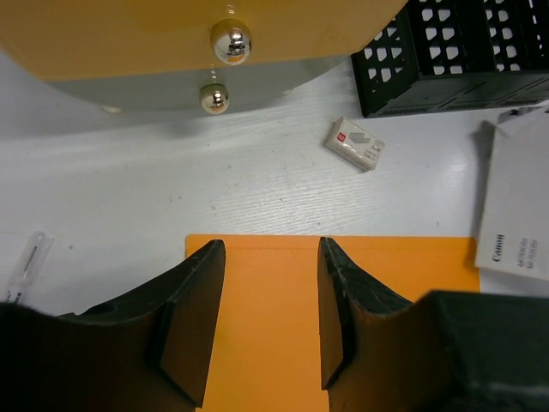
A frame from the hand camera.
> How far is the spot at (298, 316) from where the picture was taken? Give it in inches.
12.2
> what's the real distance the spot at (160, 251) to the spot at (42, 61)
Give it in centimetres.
16.2
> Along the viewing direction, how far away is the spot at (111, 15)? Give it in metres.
0.151
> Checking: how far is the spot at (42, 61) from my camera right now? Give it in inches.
6.7
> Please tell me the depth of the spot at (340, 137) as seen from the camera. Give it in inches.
12.8
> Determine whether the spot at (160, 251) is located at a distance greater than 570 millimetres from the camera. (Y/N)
N
